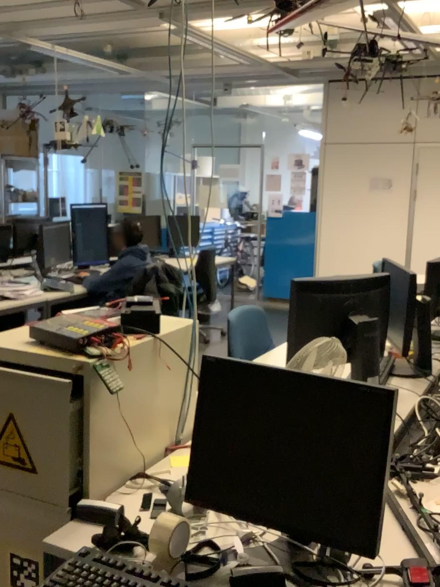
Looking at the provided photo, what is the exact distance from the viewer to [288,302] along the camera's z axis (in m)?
2.55

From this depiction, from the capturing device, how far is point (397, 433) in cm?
241

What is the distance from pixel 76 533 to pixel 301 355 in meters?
0.83

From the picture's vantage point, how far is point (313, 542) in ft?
4.87

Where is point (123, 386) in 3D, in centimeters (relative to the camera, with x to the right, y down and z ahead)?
(-27, 26, 186)

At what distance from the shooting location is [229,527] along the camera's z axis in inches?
63.5

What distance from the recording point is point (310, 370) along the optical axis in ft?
6.13

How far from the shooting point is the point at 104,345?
1.82 m

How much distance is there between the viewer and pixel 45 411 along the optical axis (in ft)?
5.69

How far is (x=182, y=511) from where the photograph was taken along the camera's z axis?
1.70 meters

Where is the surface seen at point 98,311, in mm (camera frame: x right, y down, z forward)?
(-357, 53, 1962)

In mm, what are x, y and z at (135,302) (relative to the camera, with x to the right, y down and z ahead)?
(-259, 27, 2052)

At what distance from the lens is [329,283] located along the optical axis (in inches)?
102
